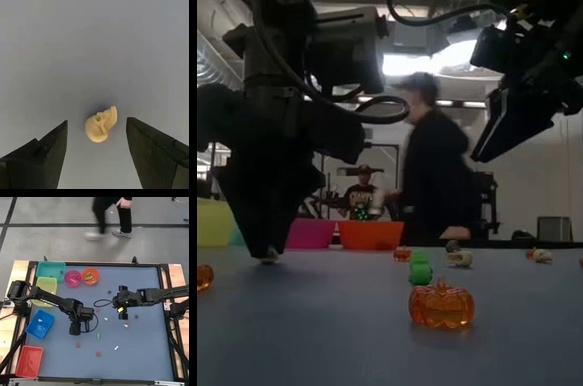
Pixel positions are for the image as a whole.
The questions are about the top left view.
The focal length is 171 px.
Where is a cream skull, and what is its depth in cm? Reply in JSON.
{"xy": [100, 125], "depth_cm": 10.3}
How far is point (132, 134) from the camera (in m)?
0.095
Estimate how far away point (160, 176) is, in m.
0.069
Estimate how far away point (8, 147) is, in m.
0.118
